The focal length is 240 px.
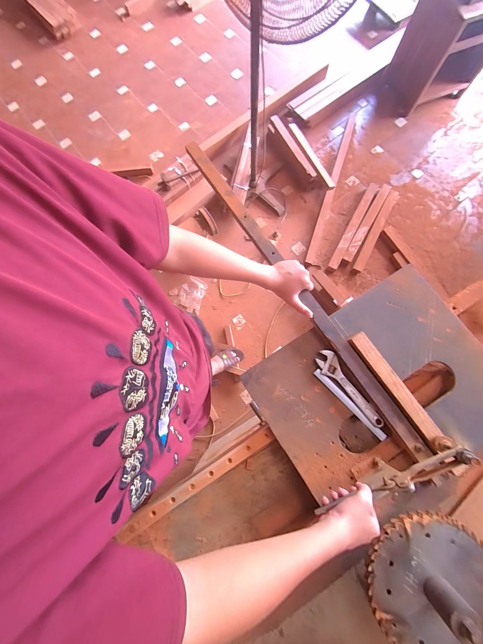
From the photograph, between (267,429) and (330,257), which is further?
(330,257)

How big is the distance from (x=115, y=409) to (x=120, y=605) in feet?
0.493

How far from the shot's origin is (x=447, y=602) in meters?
0.401

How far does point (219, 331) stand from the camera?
144.0 centimetres

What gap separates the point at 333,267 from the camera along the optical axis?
1478mm

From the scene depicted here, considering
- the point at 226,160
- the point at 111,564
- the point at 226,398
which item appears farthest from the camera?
the point at 226,160

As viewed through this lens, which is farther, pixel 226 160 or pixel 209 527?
pixel 226 160

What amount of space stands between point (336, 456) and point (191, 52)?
2948mm

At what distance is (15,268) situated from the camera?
158mm

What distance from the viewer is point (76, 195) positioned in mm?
223

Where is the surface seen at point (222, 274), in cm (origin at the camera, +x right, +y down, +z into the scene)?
(-3.7, -9.2, 45.9)

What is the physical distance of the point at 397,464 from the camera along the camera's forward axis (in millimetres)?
496

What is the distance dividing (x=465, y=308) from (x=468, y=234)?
1454mm

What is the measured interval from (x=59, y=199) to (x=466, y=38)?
8.383 ft

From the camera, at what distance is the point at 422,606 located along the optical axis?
435 mm

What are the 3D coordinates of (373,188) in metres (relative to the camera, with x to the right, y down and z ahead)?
(0.893, -0.901, 1.605)

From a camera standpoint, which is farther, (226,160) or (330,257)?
(226,160)

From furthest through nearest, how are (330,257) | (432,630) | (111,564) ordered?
(330,257) → (432,630) → (111,564)

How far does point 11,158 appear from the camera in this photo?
17.5 centimetres

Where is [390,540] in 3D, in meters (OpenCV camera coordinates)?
(0.286, 0.419, 0.454)

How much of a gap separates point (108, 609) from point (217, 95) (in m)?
2.577

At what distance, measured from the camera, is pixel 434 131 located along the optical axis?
5.846 ft

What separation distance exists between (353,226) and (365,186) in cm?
37.2
